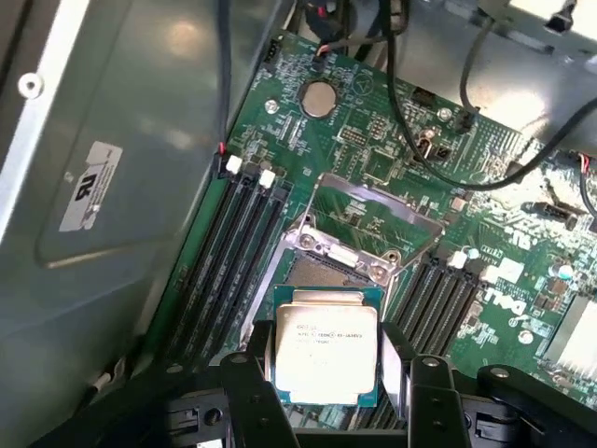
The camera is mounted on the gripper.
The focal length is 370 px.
**Question:** Say the depth of point (378, 357). No need to be exact.
**Answer:** Roughly 14 centimetres.

**Question:** I need to know if point (346, 184) is closer than 40 centimetres to the camera.
**Answer:** Yep

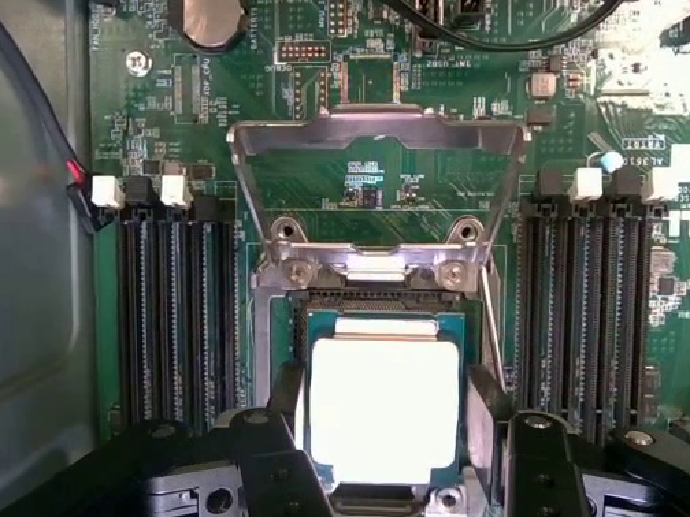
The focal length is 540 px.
**Question:** Say the depth of point (436, 190). No need to be exact.
**Answer:** Roughly 17 centimetres.

**Question:** I need to know if point (284, 330) is closer than 30 centimetres to the camera.
**Answer:** Yep

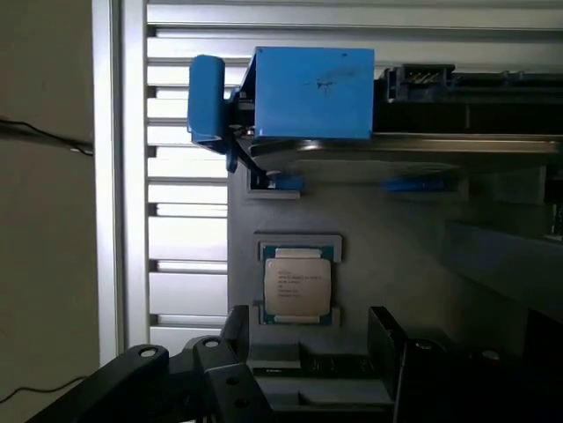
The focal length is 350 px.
**Question:** Say the depth of point (456, 315). No need to be exact.
**Answer:** Roughly 23 centimetres.

**Question:** I need to know if point (32, 115) is closer than 230 centimetres to the camera.
**Answer:** Yep

